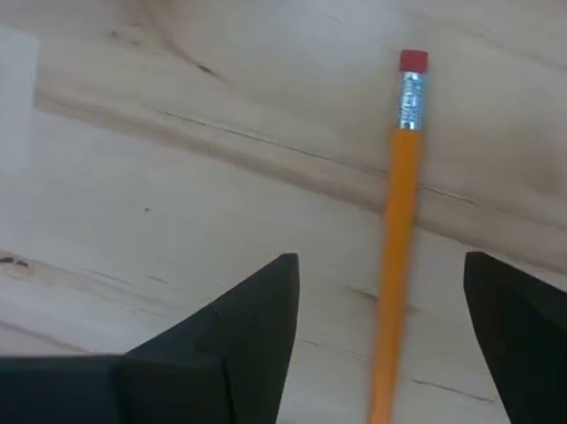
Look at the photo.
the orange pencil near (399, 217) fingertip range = 17 millimetres
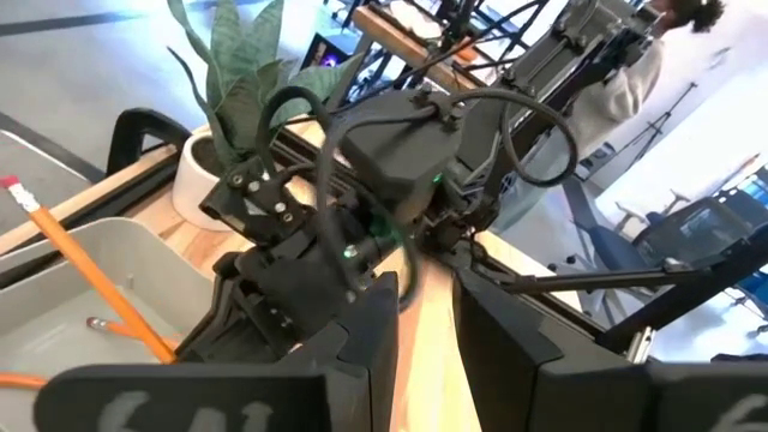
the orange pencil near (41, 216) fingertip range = 200 millimetres
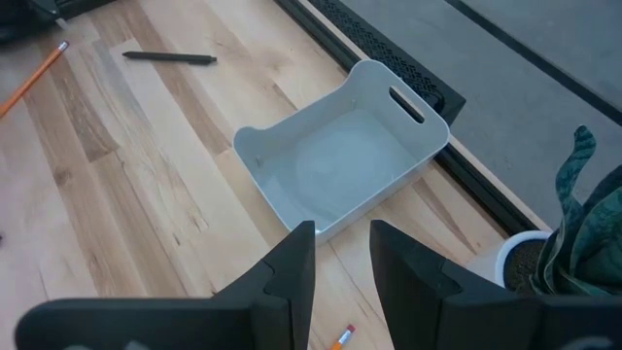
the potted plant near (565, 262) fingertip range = 199 millimetres
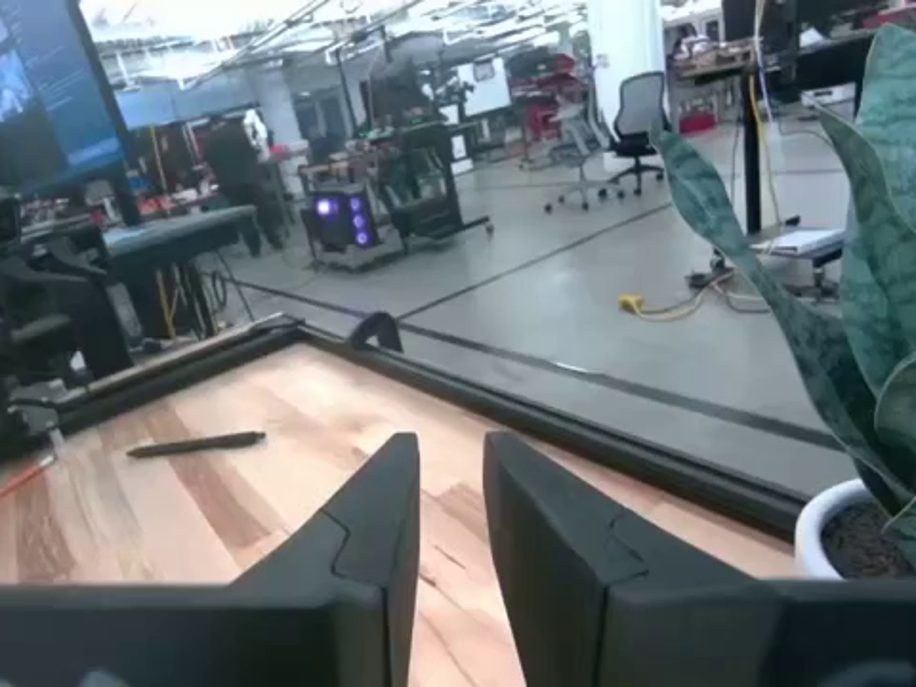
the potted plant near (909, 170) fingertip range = 194 millimetres
